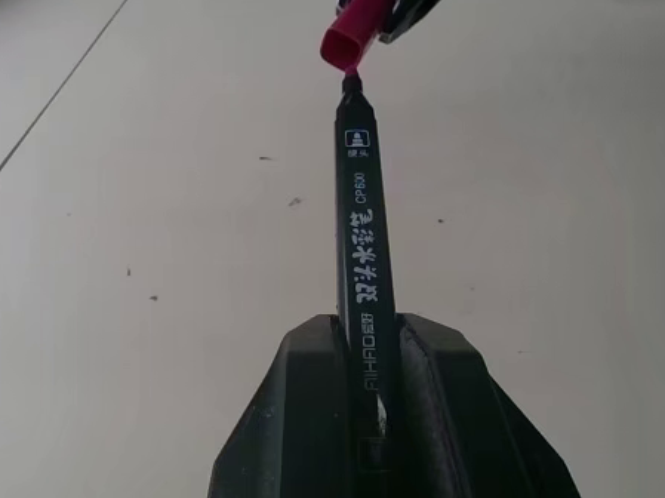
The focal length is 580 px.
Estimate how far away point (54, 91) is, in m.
0.33
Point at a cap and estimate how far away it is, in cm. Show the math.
Pixel: (357, 30)
Edges: (341, 8), (379, 32)
Size in the image = sqrt((379 - 341)^2 + (32 - 8)^2) = 45 px
Real size: about 1.0 cm
Distance from the camera = focal length * real size / size in the image = 580 * 1.0 / 45 = 12.9 cm
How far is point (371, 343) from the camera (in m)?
0.09
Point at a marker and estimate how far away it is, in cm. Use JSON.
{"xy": [357, 230], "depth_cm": 9.9}
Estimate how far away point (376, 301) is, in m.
0.09
